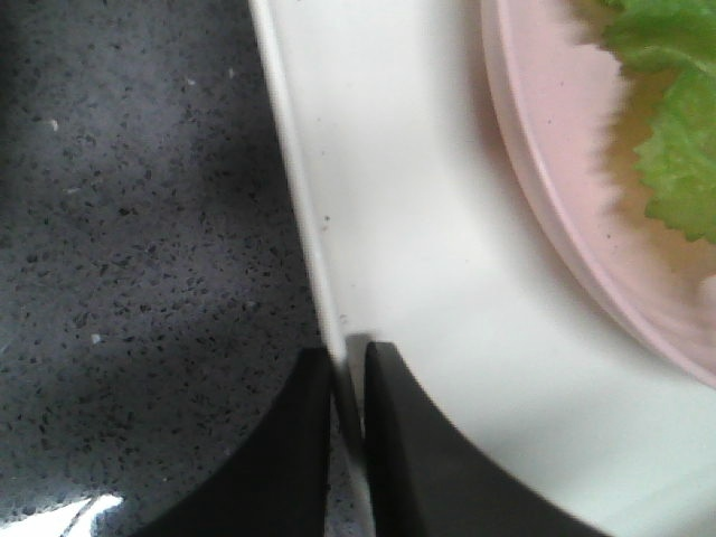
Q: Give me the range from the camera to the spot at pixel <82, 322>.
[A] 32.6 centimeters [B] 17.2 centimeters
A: [B]
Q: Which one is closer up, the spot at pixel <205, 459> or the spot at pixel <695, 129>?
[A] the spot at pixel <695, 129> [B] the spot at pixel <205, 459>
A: [A]
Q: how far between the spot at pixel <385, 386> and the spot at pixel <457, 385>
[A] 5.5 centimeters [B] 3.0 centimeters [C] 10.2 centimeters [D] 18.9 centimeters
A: [B]
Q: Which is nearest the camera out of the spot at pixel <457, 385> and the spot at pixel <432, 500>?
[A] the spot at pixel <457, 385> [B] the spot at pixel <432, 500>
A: [B]
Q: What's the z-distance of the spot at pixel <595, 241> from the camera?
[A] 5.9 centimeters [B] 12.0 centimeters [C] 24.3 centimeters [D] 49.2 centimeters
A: [B]
